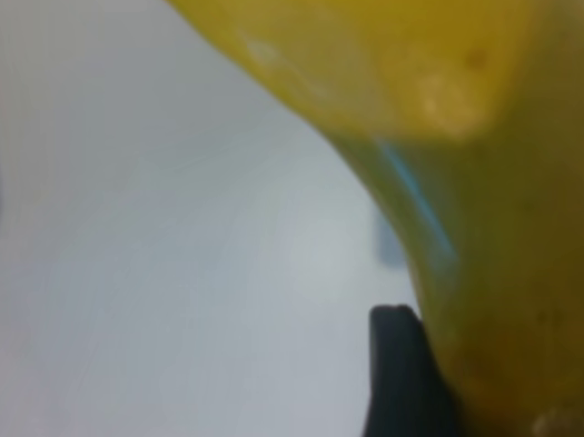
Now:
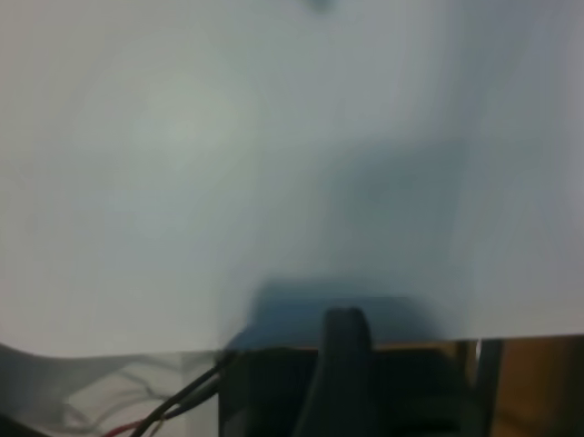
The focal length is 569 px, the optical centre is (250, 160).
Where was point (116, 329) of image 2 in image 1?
out of view
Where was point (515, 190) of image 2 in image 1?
out of view
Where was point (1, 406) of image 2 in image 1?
out of view
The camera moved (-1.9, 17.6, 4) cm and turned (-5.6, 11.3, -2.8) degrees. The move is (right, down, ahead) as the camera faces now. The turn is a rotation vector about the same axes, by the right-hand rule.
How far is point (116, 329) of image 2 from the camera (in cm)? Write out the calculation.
Same point in image 1: out of view, so can't triangulate
Estimated depth ≈ 28.2 cm
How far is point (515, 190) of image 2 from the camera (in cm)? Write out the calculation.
Same point in image 1: out of view, so can't triangulate
Estimated depth ≈ 26.5 cm
